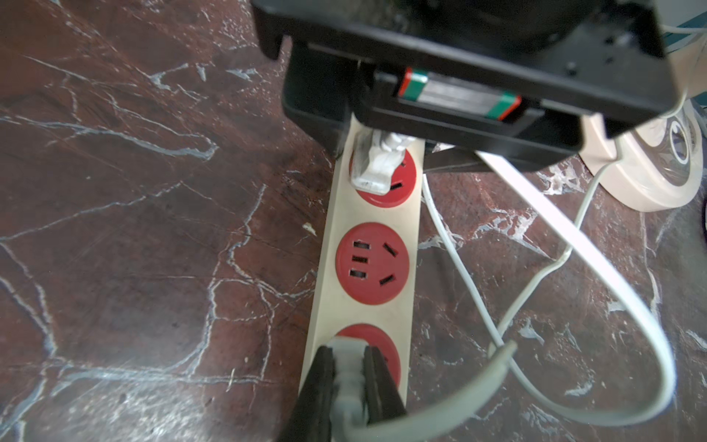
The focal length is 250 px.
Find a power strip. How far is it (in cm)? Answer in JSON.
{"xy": [340, 312], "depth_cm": 11.5}
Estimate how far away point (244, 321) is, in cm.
12.7
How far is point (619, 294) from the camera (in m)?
0.07
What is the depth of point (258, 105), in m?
0.15
